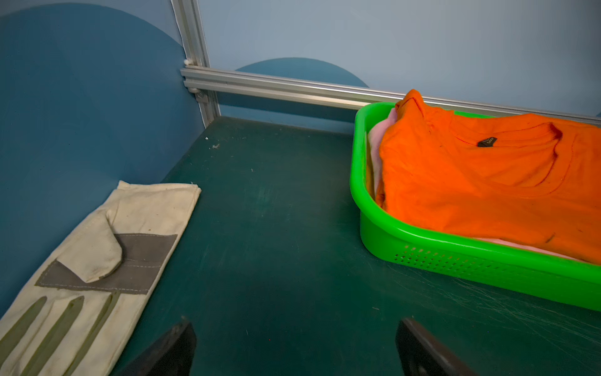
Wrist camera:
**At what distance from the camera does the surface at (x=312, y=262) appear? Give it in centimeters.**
about 25 cm

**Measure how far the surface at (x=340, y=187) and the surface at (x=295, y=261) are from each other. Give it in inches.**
about 5 in

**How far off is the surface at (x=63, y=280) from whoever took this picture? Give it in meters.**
about 0.22 m

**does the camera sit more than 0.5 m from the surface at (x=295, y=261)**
no

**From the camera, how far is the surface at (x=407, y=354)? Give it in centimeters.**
about 9 cm

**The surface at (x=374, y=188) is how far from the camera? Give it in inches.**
about 10 in

